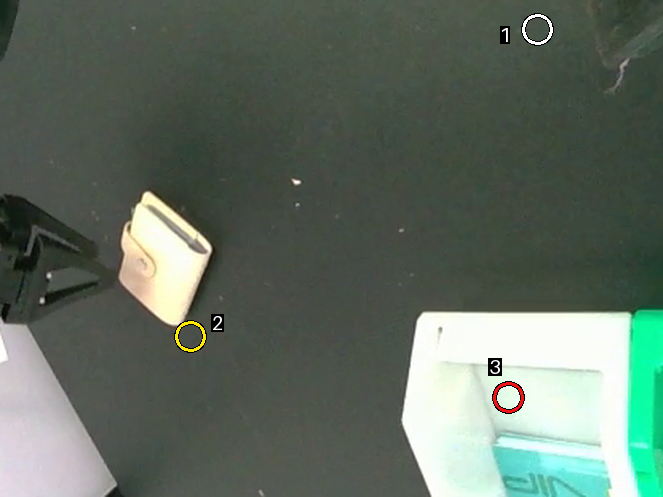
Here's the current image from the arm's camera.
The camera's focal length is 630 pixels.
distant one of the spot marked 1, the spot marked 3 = the spot marked 3
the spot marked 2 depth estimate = 58.2cm
